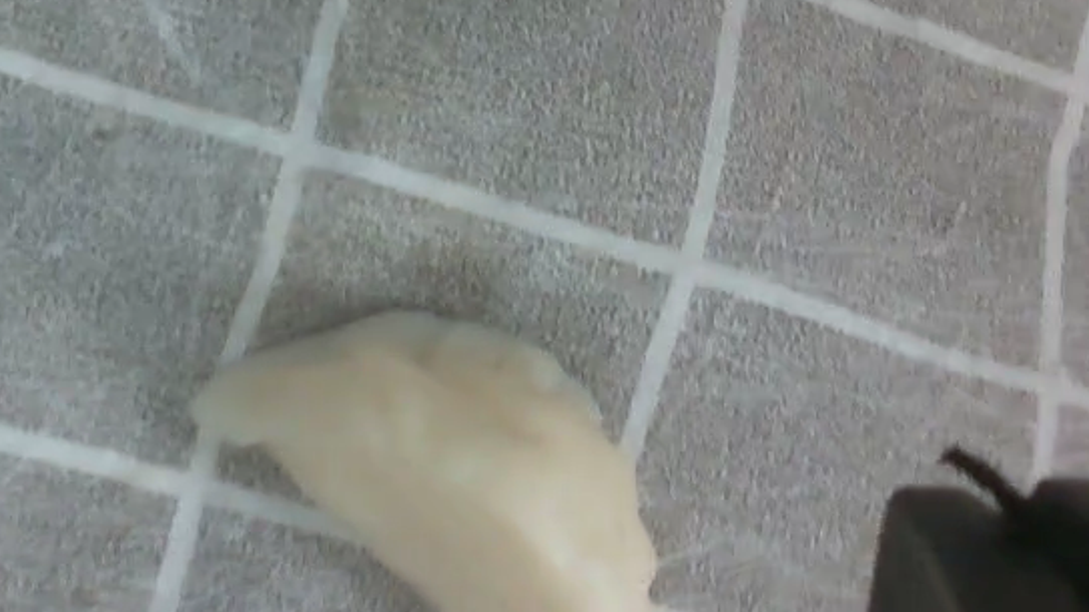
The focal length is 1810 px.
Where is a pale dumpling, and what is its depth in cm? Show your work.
Location: (430, 424)
Opposite edges: (396, 573), (568, 377)
Apparent span = sqrt((568 - 396)^2 + (573 - 377)^2) = 261 px
Physical span ≈ 2.9 cm
Distance = focal length * physical span / apparent span = 1810 * 2.9 / 261 = 20.1 cm
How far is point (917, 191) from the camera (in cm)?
22.0
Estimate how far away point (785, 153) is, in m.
0.216
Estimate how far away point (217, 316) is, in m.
0.196
